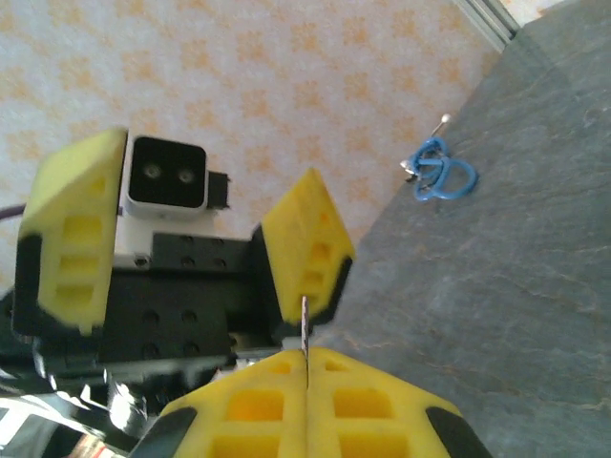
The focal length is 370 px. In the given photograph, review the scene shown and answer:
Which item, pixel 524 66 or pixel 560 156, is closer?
pixel 560 156

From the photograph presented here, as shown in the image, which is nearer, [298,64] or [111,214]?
[111,214]

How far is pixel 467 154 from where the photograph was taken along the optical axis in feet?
1.739

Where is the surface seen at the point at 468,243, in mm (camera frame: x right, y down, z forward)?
(177, 20, 414)

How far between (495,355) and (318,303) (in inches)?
8.87

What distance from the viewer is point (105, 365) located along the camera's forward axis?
0.442 feet

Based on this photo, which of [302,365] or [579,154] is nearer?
[302,365]

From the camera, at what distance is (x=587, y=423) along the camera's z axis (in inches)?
8.95

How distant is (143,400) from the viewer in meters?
0.182

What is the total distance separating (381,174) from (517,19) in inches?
14.51

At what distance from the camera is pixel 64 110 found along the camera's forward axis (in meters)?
0.590

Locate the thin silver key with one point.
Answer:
(304, 333)

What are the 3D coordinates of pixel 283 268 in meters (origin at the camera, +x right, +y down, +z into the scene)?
(-0.012, 0.019, 0.163)

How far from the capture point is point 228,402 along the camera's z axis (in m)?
0.069

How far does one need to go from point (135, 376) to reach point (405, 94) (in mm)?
679

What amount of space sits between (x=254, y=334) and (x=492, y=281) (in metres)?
0.267

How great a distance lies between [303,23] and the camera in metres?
0.638

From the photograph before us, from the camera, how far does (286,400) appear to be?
0.222 feet
